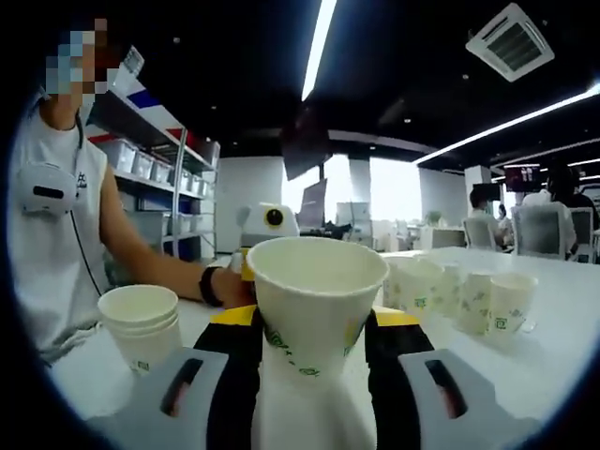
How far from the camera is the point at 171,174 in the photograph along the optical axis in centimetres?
185.6

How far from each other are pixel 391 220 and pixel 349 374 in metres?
5.22

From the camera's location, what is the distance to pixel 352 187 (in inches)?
198.95

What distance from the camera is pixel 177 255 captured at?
1.91 meters

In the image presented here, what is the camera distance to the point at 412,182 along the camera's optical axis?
5226mm

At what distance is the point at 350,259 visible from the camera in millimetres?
123

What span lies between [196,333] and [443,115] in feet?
13.97

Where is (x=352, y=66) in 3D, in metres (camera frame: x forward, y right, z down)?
(2.039, 0.548, -2.011)

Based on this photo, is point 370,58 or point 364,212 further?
point 364,212

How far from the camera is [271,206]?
10.64 inches

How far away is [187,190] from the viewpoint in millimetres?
2276

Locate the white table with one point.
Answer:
[544,375]

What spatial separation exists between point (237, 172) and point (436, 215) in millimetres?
4959

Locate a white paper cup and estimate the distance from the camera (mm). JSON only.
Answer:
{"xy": [316, 300], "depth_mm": 72}

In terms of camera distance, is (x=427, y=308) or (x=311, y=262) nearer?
(x=311, y=262)

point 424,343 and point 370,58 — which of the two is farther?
point 370,58

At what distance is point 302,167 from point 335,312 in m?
1.03

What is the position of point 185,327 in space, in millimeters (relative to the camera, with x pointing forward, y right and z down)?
(209, -179, 157)

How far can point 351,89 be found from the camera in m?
2.60
